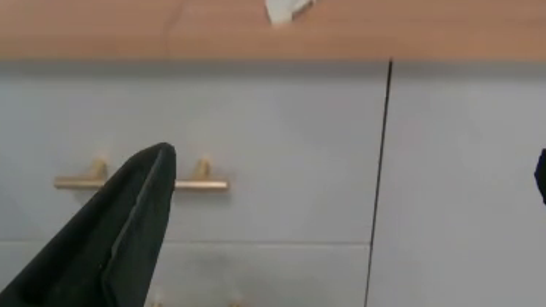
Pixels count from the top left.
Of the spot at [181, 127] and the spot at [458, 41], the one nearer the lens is the spot at [458, 41].
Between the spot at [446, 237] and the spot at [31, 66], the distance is 39.6 centimetres.
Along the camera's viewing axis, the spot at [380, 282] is 54.1 centimetres out.
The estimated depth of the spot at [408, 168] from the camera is 41.1 centimetres.
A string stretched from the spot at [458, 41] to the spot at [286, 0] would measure 12.1 centimetres.
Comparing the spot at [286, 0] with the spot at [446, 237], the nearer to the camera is the spot at [286, 0].
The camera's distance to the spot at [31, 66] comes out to 36.7 centimetres.
